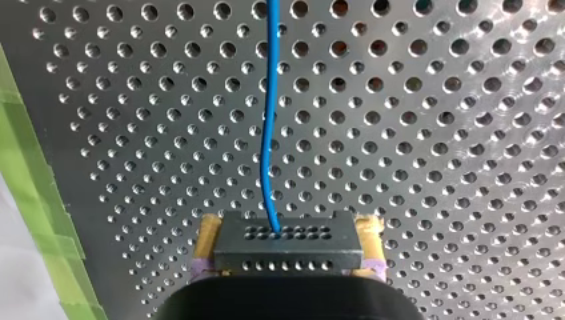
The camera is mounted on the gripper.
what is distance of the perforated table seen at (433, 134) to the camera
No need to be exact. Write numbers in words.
Twenty-three centimetres
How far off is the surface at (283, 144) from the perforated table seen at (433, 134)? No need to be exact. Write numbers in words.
Nine centimetres
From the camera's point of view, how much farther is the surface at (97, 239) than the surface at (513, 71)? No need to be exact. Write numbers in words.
Twelve centimetres
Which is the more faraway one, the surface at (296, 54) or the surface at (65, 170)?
The surface at (65, 170)
